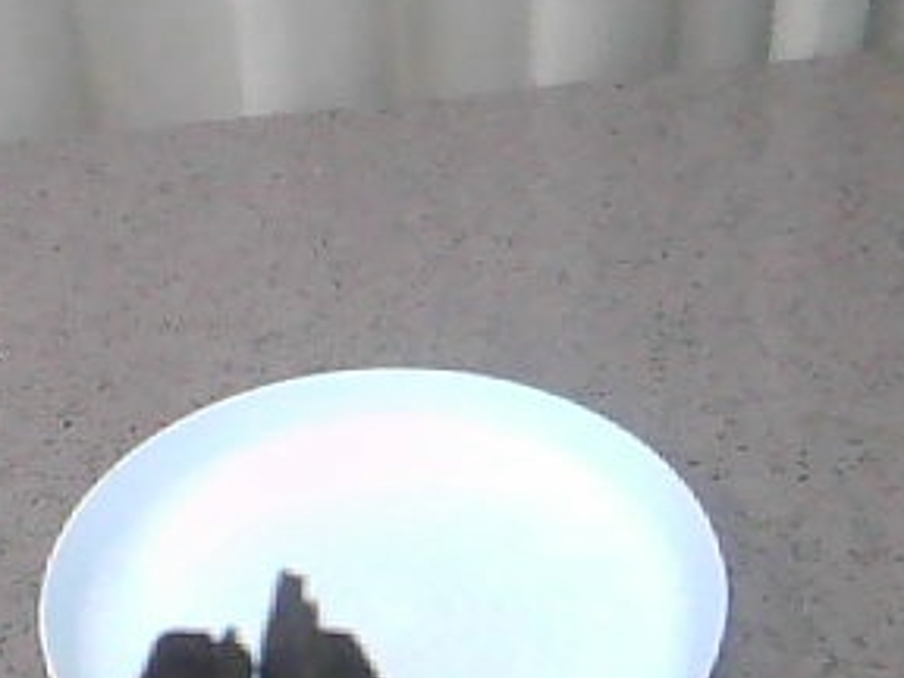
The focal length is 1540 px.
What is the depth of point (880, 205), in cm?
58.1
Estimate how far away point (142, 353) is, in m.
0.55
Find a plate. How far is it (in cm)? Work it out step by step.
Position in the image: (516, 557)
Opposite edges: (75, 511), (718, 655)
Span in the image = √((718 − 75)² + (655 − 511)²) = 659 px
Actual span ≈ 18.5 cm
Distance from the camera = focal length × actual span / span in the image = 1540 × 18.5 / 659 = 43.2 cm
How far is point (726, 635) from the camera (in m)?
0.41
